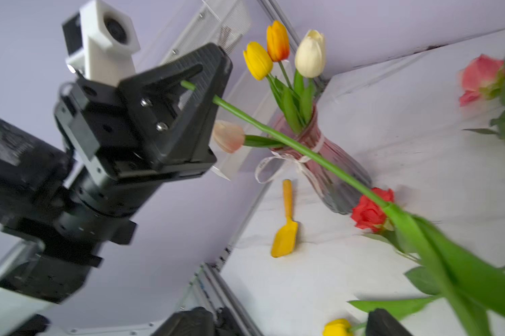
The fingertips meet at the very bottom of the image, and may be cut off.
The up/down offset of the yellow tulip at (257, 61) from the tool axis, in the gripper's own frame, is 3.9 inches up.
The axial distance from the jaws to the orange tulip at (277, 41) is 11.9 inches.
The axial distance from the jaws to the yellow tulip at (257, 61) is 11.6 inches.
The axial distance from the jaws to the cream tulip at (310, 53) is 9.0 inches.
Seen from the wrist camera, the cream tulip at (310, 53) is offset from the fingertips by 1.4 inches to the right.
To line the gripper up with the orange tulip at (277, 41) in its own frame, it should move 0.1 inches to the left and 4.8 inches up.
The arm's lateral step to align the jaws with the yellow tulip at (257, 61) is 1.2 inches to the left.
